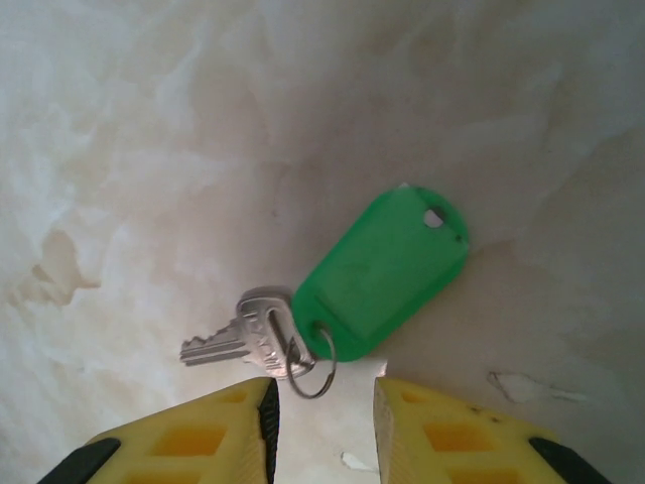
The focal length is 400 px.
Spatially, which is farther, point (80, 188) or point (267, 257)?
point (80, 188)

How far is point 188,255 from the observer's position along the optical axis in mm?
113

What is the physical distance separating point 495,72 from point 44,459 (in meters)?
0.285

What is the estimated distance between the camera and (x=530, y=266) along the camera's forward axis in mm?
71

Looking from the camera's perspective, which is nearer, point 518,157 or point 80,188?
point 518,157

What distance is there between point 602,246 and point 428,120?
36mm

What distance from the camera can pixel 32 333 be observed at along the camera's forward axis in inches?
7.10

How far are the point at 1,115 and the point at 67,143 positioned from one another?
0.121 ft

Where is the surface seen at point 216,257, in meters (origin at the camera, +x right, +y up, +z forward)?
(-0.029, -0.003, 0.108)

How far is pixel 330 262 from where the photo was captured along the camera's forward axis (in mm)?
88

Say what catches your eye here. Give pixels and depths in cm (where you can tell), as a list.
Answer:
- green plastic tag [385, 273]: 8.2 cm
- keys [240, 336]: 11.3 cm
- small split ring [313, 366]

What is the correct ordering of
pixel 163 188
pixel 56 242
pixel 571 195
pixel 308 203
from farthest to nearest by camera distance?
pixel 56 242 > pixel 163 188 > pixel 308 203 > pixel 571 195

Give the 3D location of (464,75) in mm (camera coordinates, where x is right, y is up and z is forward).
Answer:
(24, 29, 67)

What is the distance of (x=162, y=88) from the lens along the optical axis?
9.9 centimetres

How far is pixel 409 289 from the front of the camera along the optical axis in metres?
0.080

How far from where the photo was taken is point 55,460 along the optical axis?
214 mm

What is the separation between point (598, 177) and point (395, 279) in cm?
3.9

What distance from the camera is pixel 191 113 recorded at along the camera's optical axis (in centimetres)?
9.7
